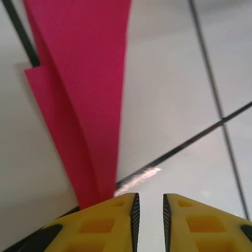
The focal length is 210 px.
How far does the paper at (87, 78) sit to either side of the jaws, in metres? left by 0.031 m
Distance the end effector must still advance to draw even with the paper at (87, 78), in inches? roughly 1.2 in
